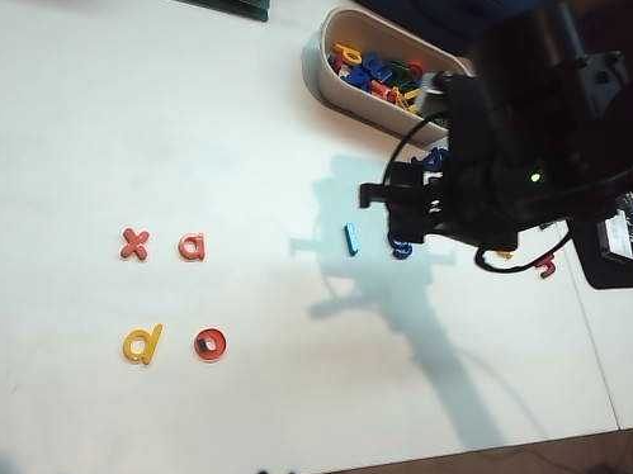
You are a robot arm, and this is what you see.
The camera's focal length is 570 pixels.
the spot at pixel (414, 198) depth: 40 centimeters.
the spot at pixel (383, 344) observed depth: 53 centimeters.
the spot at pixel (168, 221)/the spot at pixel (572, 423) farther from lens: The spot at pixel (572, 423).
sensor-to-spot at pixel (28, 141) distance: 48 centimeters.
camera-to-spot at pixel (43, 81) distance: 50 centimeters.
